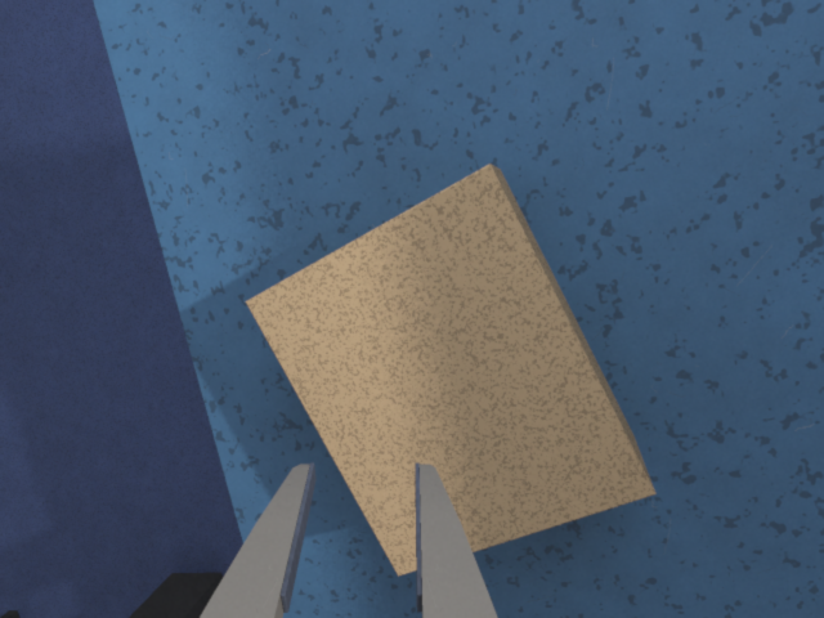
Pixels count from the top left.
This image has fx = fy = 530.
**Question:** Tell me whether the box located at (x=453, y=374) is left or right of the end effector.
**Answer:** Right, judging by the image.

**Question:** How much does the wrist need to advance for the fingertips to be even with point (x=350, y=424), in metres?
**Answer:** 0.108 metres more.

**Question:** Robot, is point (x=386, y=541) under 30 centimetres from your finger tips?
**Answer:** Yes

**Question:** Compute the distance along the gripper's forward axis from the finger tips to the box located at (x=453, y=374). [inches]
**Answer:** 4.1 inches or so.

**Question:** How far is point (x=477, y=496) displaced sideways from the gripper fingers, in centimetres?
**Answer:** Approximately 4.1 centimetres to the right.

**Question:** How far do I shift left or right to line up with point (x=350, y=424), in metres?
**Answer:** Roughly 0.018 metres to the left for point (x=350, y=424).

